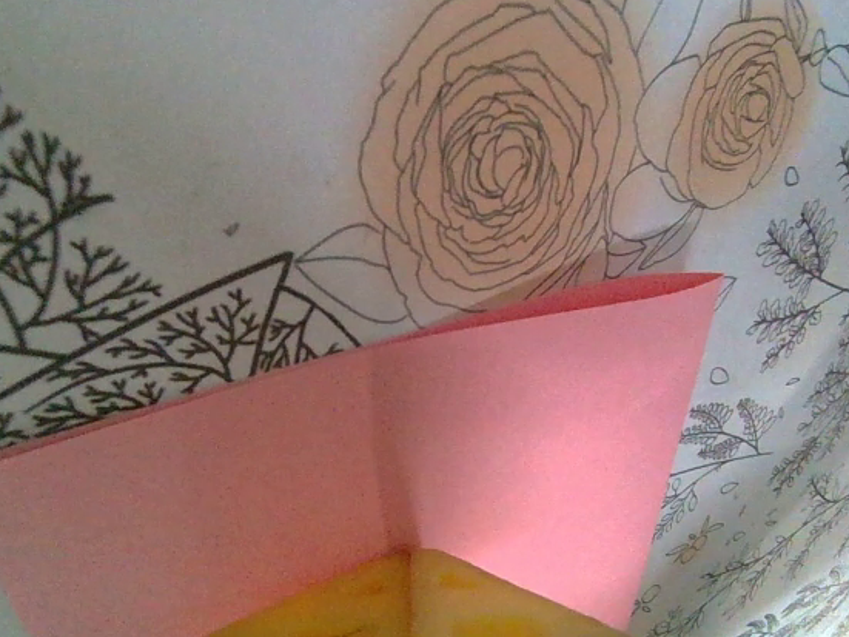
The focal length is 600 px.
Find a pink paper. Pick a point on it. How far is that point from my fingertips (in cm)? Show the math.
Where the fingertips would meet: pixel (411, 583), depth ≈ 9.4 cm
Pink paper: pixel (506, 438), depth ≈ 8.9 cm
Forward = object depth - fingertip depth = 8.9 - 9.4 = -0.5 cm
Right of the fingertips ≈ 1.4 cm
Down from the fingertips ≈ -2.3 cm
Distance = sqrt(forward^2 + right^2 + down^2) = sqrt((-0.5)^2 + 1.4^2 + (-2.3)^2) = 2.7 cm
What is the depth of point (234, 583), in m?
0.076
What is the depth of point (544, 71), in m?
0.068
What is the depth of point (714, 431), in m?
0.122
